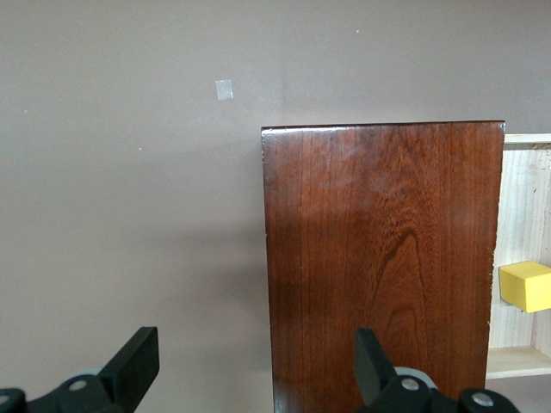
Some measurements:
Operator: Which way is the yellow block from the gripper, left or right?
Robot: Right.
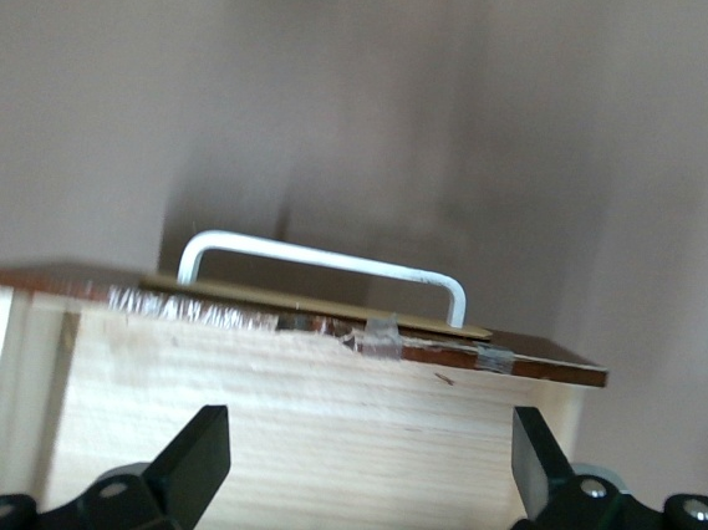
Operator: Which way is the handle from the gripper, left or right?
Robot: Left.
